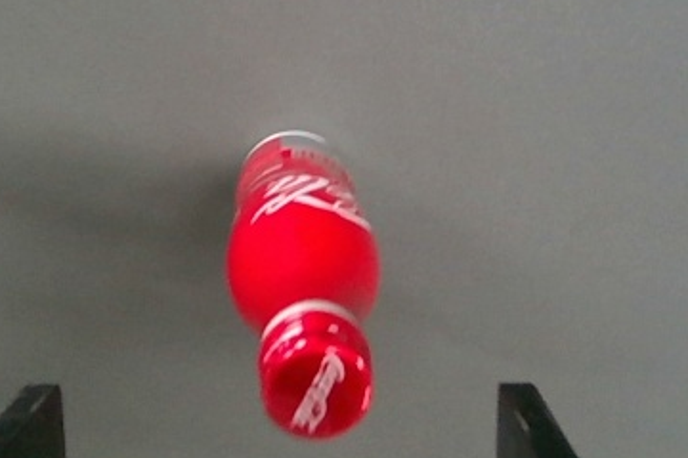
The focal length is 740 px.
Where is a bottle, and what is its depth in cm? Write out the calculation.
Pixel: (302, 249)
Endpoints: (230, 285), (377, 285)
Apparent span = 377 - 230 = 147 px
Actual span: about 4.5 cm
Depth = focal length * actual span / apparent span = 740 * 4.5 / 147 = 22.7 cm
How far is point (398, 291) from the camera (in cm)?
36.4
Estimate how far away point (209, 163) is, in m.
0.34
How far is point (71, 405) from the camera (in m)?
0.36
